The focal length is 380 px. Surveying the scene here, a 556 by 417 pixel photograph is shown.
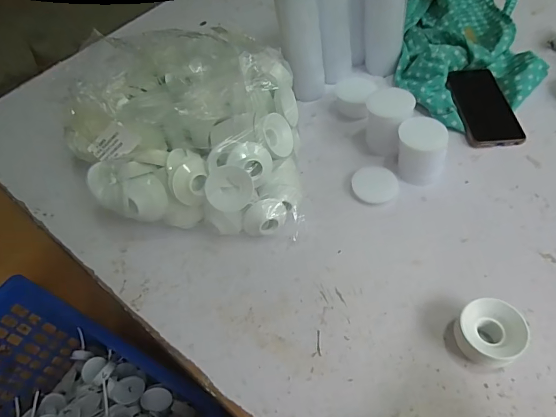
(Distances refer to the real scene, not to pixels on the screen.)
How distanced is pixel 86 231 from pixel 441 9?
28.87 inches

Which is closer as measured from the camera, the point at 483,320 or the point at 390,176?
the point at 483,320

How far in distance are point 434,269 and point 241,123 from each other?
28.9cm

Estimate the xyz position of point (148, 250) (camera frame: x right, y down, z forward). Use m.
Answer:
(-0.173, 0.056, 0.509)

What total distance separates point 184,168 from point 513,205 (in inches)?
16.26

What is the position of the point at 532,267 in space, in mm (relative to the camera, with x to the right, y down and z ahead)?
(287, 66, 431)

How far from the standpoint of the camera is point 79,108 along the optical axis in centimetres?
46.0

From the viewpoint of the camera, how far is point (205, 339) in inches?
16.81

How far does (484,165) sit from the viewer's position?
1.715ft

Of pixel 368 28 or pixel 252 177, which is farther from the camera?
pixel 368 28

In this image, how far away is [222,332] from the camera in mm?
427

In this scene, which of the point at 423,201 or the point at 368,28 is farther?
the point at 368,28

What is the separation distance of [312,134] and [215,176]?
0.698 feet

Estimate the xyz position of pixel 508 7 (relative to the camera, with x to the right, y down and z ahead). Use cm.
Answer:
(45.1, -39.5, 75.0)

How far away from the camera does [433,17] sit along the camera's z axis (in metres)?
0.725

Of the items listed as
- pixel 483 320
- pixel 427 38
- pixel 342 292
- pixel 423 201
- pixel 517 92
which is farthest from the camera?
pixel 427 38

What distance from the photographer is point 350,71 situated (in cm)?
68.1

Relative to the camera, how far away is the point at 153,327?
442 mm

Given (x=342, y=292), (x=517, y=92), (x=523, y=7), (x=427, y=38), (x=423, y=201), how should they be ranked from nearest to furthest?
(x=342, y=292) → (x=423, y=201) → (x=517, y=92) → (x=427, y=38) → (x=523, y=7)

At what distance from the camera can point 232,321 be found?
433mm

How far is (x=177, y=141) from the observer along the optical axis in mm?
560

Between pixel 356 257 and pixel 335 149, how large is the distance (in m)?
0.192

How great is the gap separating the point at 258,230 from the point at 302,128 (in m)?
0.228
